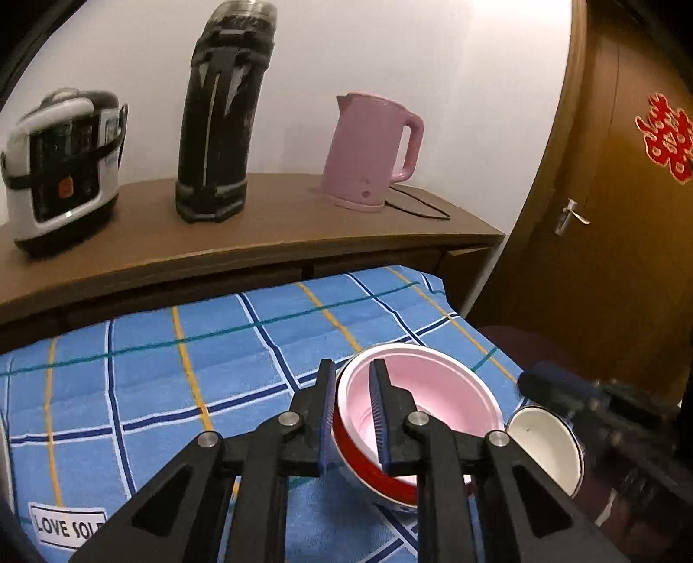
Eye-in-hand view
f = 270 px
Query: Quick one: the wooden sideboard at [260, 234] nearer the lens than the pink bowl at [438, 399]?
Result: no
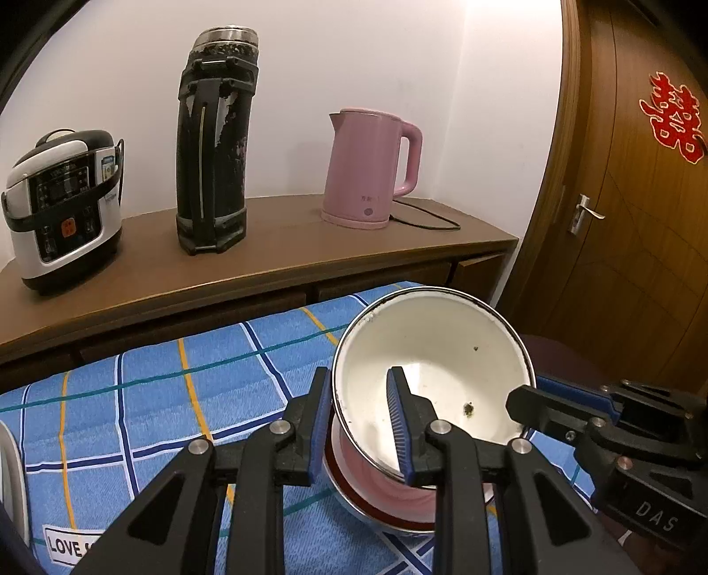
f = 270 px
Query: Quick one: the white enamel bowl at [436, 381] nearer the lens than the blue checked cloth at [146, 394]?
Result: yes
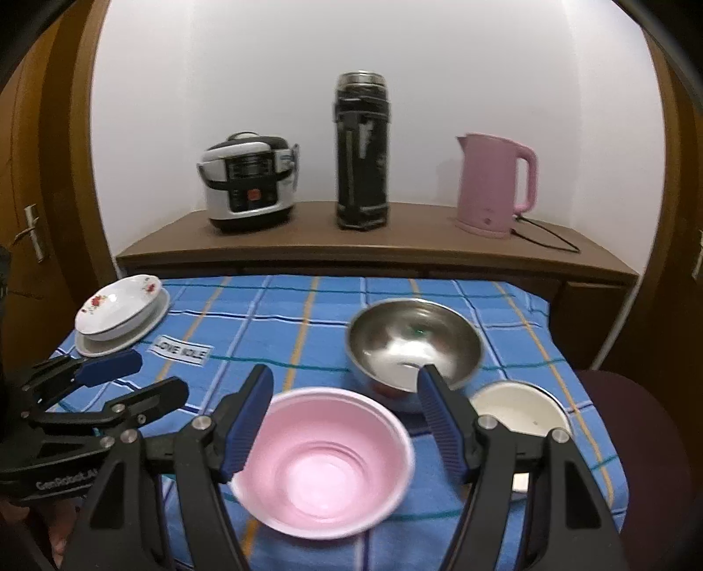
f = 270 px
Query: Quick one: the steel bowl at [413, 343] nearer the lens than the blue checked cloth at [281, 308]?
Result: yes
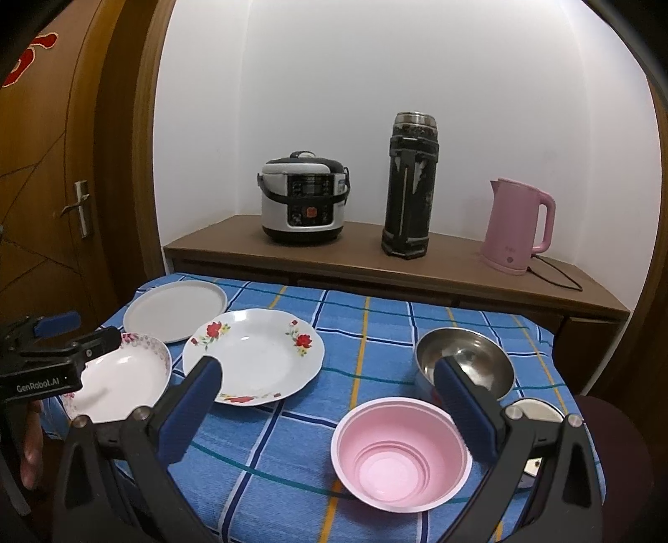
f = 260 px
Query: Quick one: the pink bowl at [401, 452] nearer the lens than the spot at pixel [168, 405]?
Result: no
